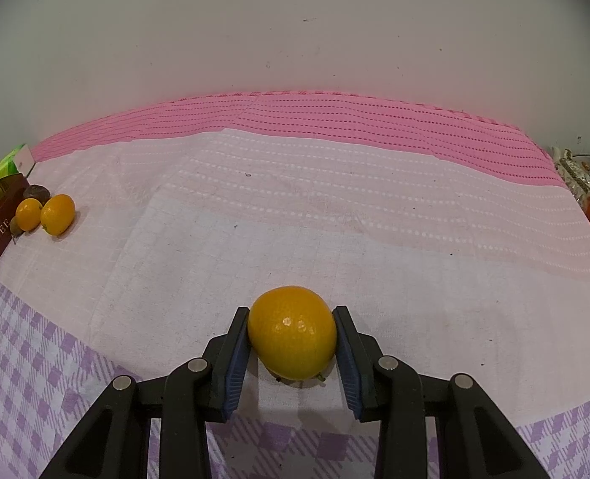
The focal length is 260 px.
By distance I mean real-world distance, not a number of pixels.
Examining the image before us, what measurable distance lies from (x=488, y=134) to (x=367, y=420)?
0.394m

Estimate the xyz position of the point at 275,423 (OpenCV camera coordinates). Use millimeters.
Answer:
(-8, 81, 94)

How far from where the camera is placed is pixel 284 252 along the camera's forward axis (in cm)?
15.7

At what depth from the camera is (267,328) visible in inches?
3.84

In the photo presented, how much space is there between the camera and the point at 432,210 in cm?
18.3

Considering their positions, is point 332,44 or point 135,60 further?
point 135,60

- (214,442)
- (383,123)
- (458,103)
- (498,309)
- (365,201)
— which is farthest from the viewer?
(458,103)

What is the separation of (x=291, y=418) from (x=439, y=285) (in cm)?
11.2

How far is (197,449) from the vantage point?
0.144 ft

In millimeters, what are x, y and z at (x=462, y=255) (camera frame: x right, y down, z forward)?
(117, 10, 154)

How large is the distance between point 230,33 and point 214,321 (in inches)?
15.75

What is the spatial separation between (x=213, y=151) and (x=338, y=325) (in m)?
0.206

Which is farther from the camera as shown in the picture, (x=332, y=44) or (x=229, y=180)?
(x=332, y=44)

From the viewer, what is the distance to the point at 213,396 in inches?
2.57

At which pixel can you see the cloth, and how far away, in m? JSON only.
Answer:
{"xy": [336, 225], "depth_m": 0.172}

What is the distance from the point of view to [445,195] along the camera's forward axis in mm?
197

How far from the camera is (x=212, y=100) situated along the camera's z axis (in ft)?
1.147

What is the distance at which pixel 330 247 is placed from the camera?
0.159m
